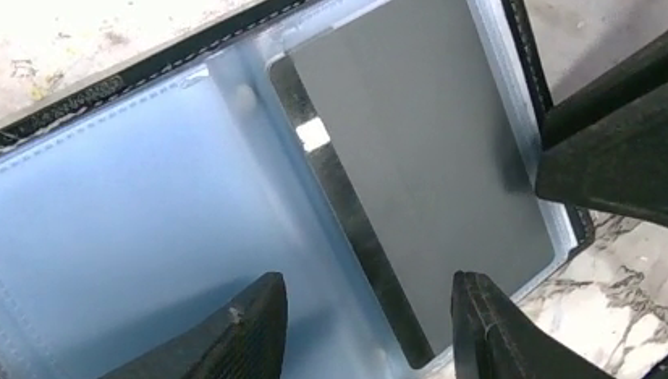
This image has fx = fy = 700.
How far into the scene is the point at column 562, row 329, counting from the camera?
8.5 in
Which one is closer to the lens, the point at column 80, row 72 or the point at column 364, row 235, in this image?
The point at column 80, row 72
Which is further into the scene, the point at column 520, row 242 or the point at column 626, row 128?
The point at column 520, row 242
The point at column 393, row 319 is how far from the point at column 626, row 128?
2.9 in
